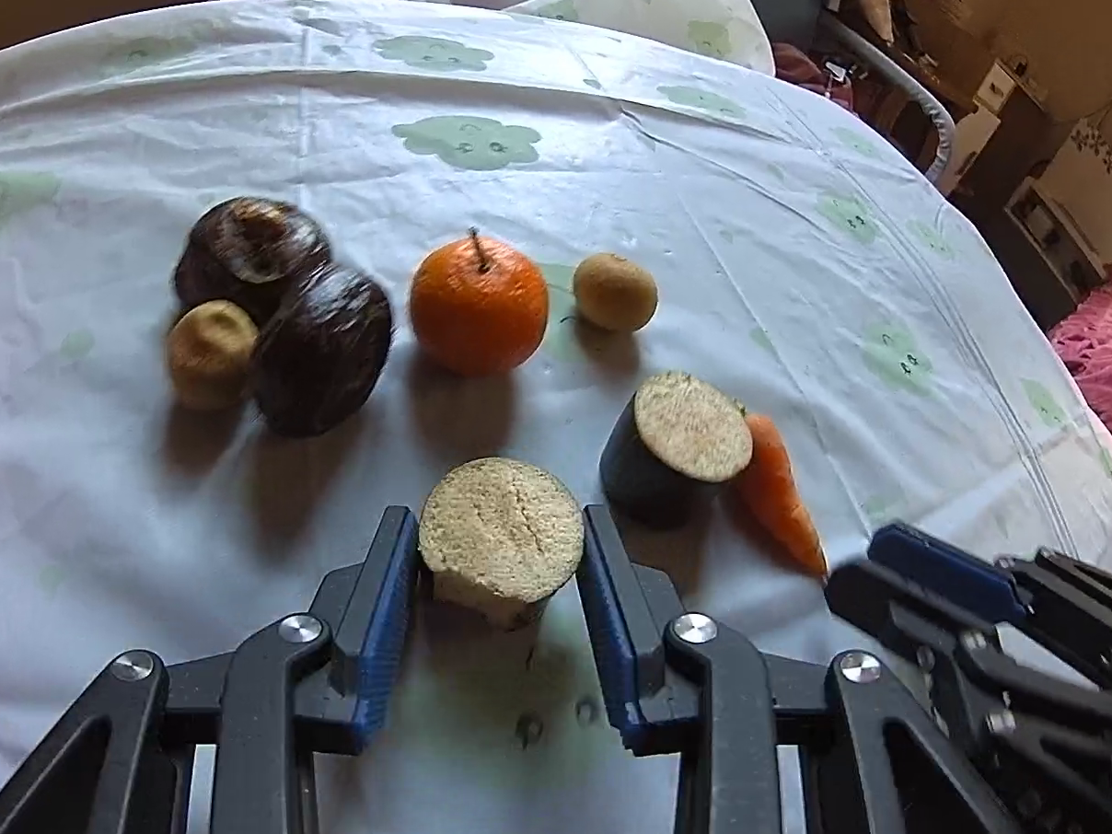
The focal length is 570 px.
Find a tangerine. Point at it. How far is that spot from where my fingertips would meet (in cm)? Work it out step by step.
Where the fingertips would meet: at (494, 517), depth ~ 13.1 cm
Tangerine: at (479, 298), depth ~ 14.1 cm
Forward = object depth - fingertip depth = 14.1 - 13.1 = 1.0 cm
Right of the fingertips ~ -0.4 cm
Down from the fingertips ~ -5.3 cm
Straight-line distance = sqrt(forward**2 + right**2 + down**2) = sqrt(1.0**2 + (-0.4)**2 + (-5.3)**2) = 5.4 cm
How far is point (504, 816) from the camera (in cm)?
9.3
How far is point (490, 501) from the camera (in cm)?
11.2
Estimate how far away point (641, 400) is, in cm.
13.9
